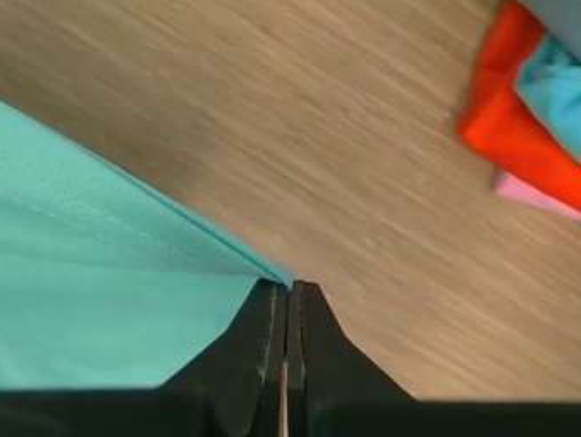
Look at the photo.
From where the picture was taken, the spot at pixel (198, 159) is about 0.342 metres away.
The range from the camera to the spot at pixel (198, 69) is 0.340 metres.
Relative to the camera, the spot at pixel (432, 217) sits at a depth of 0.370 metres.
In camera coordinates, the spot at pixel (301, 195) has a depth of 0.354 metres.
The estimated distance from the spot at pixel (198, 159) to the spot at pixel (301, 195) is 0.057 metres.
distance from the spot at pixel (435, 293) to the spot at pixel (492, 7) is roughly 0.161 metres
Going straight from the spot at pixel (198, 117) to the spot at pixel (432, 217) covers 0.137 metres.
